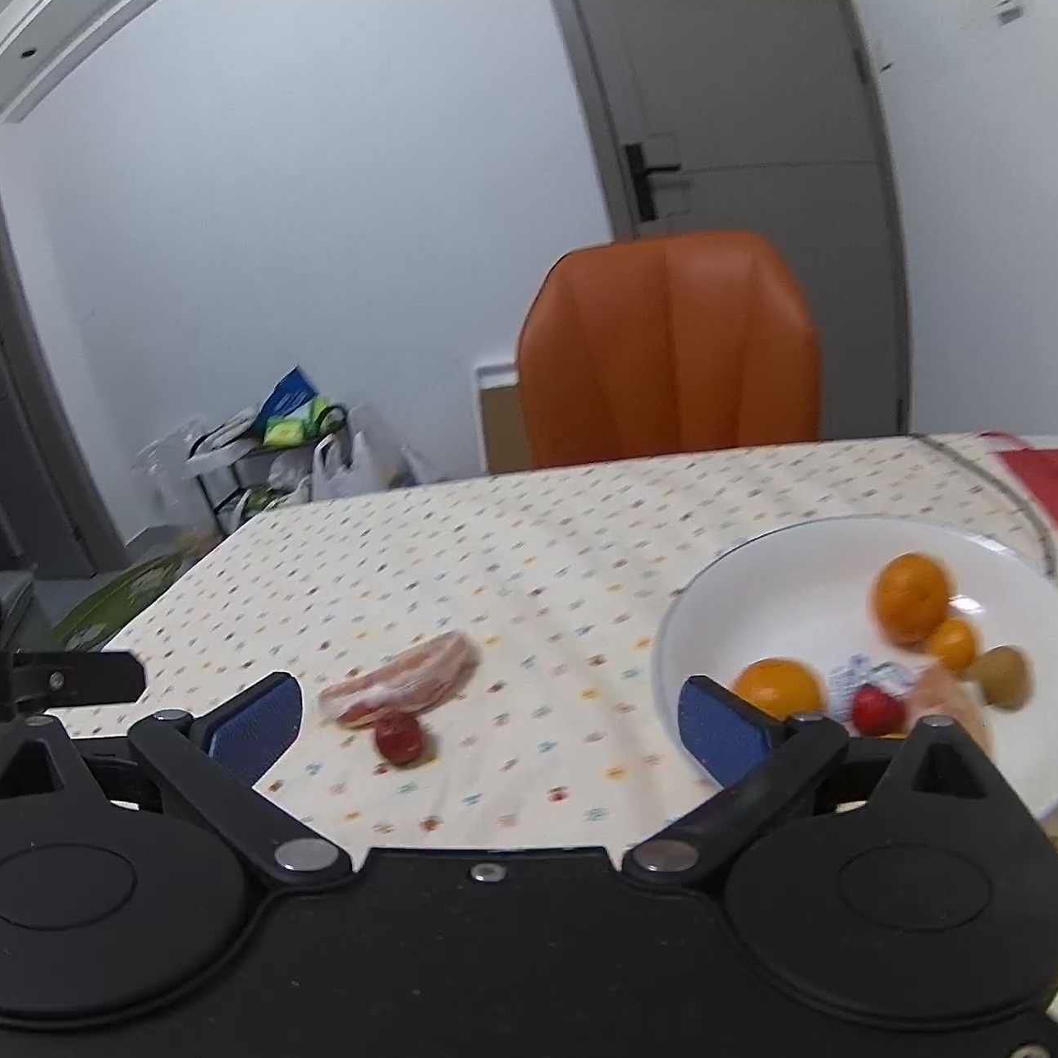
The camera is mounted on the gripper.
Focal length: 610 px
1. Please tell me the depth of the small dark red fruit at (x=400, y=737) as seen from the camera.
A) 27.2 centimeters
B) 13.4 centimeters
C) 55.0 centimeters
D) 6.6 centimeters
A
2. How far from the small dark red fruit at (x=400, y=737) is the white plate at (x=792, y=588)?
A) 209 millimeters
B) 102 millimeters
A
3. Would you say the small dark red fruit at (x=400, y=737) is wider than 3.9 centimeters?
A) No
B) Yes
A
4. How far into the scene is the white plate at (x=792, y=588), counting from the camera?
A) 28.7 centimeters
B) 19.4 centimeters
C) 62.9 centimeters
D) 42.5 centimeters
A
